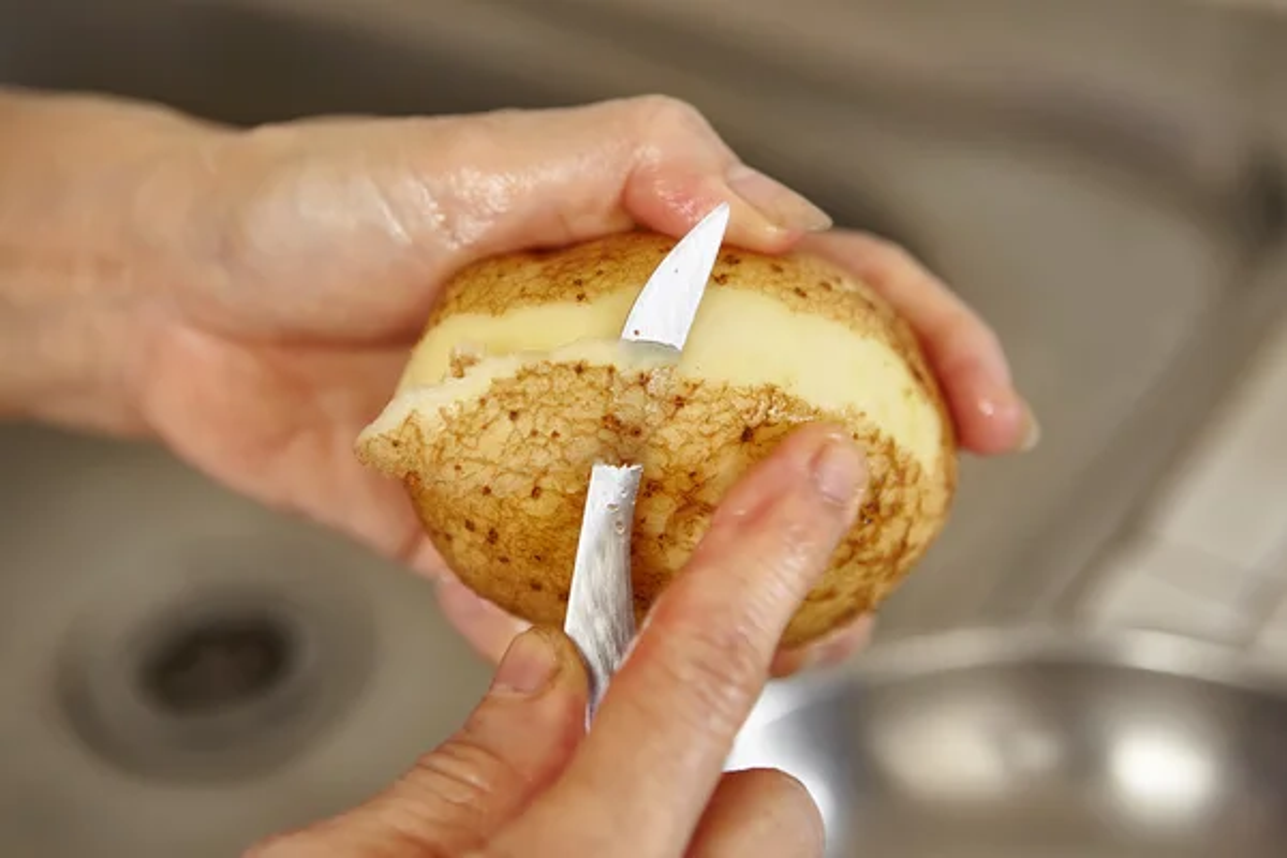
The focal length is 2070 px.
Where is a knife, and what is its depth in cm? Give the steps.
Position in the image: (620, 483)
Endpoints: (586, 719), (715, 209)
Size in the image = sqrt((715 - 586)**2 + (719 - 209)**2) = 526 px
Physical size ~ 8.5 cm
Depth = focal length * physical size / size in the image = 2070 * 8.5 / 526 = 33.5 cm
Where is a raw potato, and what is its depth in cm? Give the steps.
Position in the image: (655, 412)
Endpoints: (376, 421), (947, 421)
Size in the image = 947 - 376 = 571 px
Physical size ~ 9.6 cm
Depth = focal length * physical size / size in the image = 2070 * 9.6 / 571 = 34.8 cm
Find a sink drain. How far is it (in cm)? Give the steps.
Position in the image: (215, 678)
Endpoints: (63, 708), (372, 646)
Size in the image = sqrt((372 - 63)**2 + (708 - 646)**2) = 315 px
Physical size ~ 8.2 cm
Depth = focal length * physical size / size in the image = 2070 * 8.2 / 315 = 53.9 cm
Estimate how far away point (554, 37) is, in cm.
59.8
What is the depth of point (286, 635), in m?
0.551
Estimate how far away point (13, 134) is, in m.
0.491
